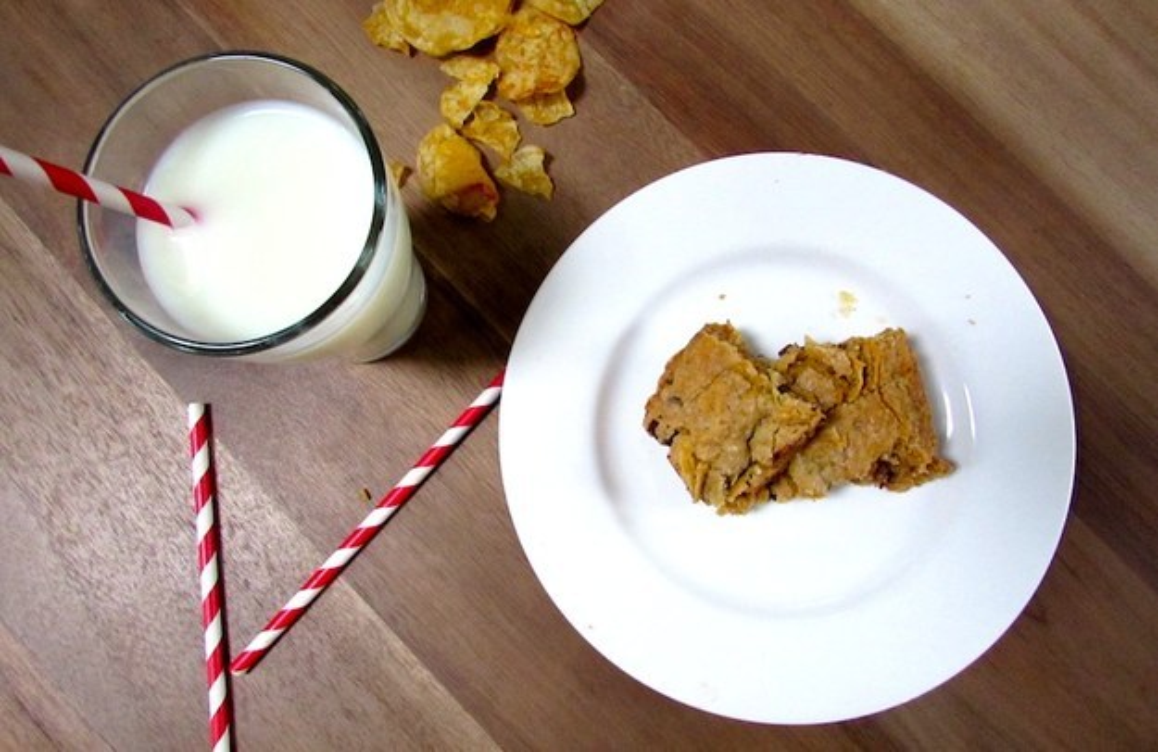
A straight line from the golden potato chip at (456, 175) to the red and white striped straw at (367, 530) would be 11.8 centimeters long.
The camera's distance to the surface at (126, 358) comes out to 50.9 centimeters.
The straight-line distance between the white ceramic plate at (784, 560) and the glass of milk at (256, 215) is 19.2 centimeters.
Measured from the camera, the glass of milk at (256, 215) is 43.3 centimeters away.
The camera depth at the red and white striped straw at (367, 530) is 49.6 centimeters.
